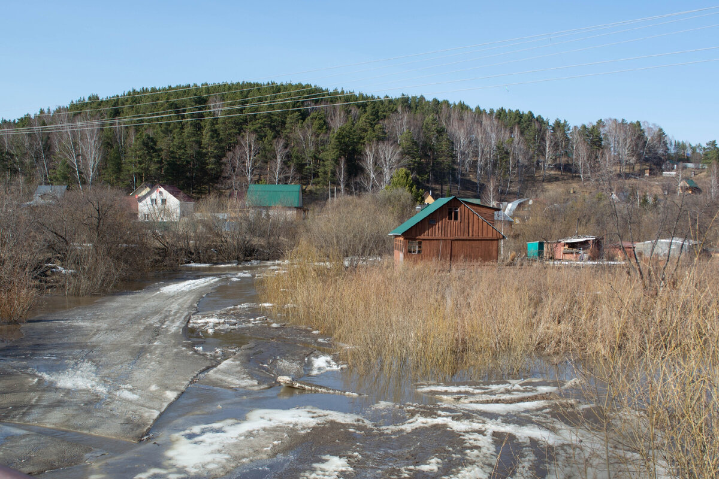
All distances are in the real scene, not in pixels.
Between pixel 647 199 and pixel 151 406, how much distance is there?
59317 mm

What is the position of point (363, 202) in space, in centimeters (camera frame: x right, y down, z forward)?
(35, -334, 4341)

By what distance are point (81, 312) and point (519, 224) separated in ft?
145

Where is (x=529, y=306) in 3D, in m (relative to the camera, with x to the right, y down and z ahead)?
(4.44, 1.75, 12.47)

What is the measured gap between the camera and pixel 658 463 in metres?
5.14

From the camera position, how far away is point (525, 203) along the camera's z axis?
216 ft

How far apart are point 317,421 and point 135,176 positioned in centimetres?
6503

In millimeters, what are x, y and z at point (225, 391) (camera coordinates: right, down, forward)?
(-2322, 2644, 8305)

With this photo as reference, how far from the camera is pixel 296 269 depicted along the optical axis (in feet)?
57.9

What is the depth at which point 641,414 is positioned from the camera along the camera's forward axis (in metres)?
6.21

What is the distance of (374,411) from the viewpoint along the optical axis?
7.38 metres

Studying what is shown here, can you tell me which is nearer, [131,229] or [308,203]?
[131,229]

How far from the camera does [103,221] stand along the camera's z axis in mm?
24750

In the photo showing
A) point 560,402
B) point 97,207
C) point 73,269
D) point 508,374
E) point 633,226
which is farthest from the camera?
point 633,226

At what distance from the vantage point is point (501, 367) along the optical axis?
9.64 meters

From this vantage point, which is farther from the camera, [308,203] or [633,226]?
[308,203]

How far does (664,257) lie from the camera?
1892 cm

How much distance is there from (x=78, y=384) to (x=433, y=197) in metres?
70.4

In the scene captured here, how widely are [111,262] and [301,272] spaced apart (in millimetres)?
10673

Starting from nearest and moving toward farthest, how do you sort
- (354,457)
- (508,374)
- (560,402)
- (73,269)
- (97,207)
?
1. (354,457)
2. (560,402)
3. (508,374)
4. (73,269)
5. (97,207)

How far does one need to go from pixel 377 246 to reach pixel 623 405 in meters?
29.0

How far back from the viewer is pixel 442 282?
1488 centimetres

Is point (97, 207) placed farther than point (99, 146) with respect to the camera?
No
